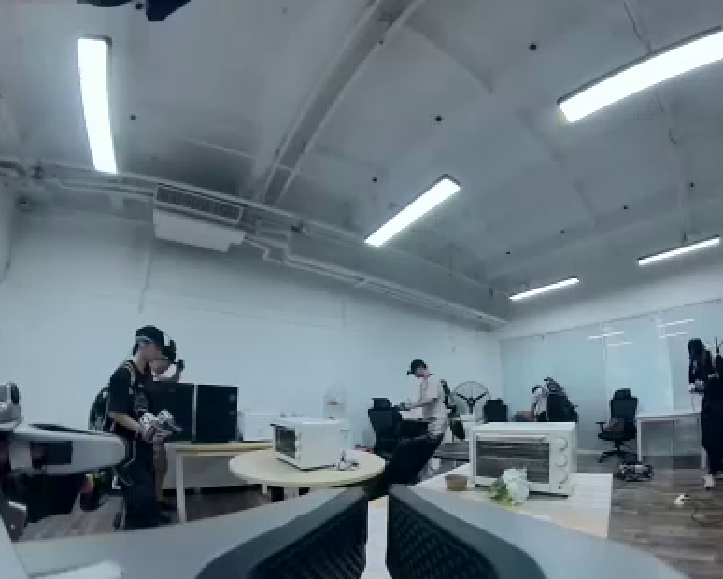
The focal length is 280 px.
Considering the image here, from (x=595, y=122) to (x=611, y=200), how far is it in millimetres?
1601

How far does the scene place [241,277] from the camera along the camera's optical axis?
11.859 ft

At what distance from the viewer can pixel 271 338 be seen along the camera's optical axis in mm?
3528

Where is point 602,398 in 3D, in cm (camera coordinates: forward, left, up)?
(357.5, -407.6, -165.7)

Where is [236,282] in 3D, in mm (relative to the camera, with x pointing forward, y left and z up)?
(3544, 1608, 120)

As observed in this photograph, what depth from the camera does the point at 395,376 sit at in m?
4.229

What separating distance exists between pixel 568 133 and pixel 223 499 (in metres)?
5.357

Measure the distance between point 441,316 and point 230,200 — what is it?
4.047 m

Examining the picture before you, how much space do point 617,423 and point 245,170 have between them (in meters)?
6.061

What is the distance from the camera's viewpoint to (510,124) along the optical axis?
2.570 m

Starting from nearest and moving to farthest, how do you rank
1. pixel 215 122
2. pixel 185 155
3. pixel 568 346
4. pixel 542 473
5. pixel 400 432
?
pixel 542 473 < pixel 400 432 < pixel 215 122 < pixel 185 155 < pixel 568 346

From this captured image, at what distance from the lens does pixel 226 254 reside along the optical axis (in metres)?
3.607

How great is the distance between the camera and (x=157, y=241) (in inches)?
124.41

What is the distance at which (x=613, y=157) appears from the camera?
2647 millimetres

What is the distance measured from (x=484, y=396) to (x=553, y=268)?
9.656ft

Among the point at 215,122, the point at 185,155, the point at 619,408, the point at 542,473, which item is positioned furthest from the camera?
the point at 619,408

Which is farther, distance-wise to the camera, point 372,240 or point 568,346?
point 568,346

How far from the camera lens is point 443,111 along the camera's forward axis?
8.307ft

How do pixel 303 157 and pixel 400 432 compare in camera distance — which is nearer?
pixel 400 432

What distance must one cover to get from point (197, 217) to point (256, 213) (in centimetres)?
70.6

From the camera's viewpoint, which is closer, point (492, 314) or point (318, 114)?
point (318, 114)

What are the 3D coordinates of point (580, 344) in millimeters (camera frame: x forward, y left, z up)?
(4249, -3971, -843)

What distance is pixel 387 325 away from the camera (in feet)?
14.857
